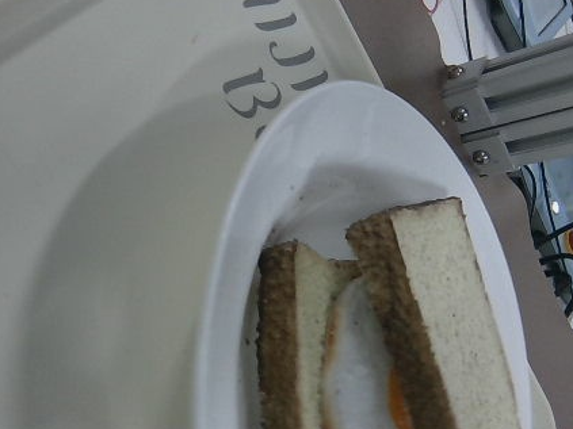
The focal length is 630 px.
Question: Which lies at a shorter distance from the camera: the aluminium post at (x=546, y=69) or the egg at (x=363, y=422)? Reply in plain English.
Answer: The egg is closer to the camera.

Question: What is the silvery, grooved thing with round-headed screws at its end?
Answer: An aluminium frame bar

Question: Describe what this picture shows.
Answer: A close view of two toy-like slices of bread with a fried egg between them in a white oval dish, beside a pale tray with lettering and a metal frame.

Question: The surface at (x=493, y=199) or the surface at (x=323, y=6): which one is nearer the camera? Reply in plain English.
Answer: The surface at (x=323, y=6) is closest.

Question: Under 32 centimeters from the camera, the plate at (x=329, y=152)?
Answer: yes

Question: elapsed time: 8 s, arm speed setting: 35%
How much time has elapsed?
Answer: 8 seconds

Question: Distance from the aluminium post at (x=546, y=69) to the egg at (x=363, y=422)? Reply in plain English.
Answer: My estimate is 22.9 centimeters.

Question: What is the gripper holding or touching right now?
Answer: No gripper can be seen in the photo, so it isn't clear that it is holding or touching anything.

